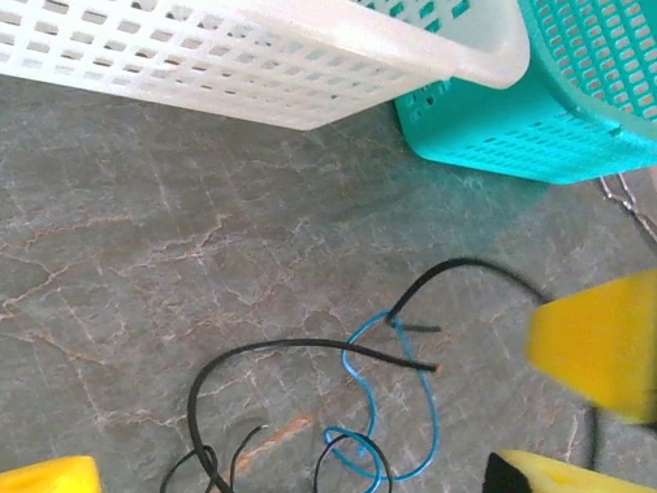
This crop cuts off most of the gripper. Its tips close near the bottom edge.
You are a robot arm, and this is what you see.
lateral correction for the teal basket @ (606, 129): Right by 15.2 cm
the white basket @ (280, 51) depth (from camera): 17.5 cm
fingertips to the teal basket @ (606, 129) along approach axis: 18.8 cm
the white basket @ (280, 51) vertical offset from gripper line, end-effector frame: Up by 7.0 cm
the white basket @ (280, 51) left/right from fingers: Left by 0.4 cm
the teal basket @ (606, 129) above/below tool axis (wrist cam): Up by 3.5 cm
